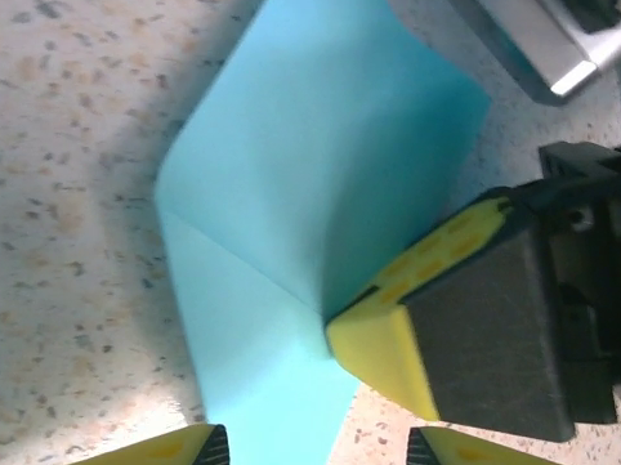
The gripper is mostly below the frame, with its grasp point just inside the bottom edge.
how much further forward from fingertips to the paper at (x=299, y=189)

8.0 cm

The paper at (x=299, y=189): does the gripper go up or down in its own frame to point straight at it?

up

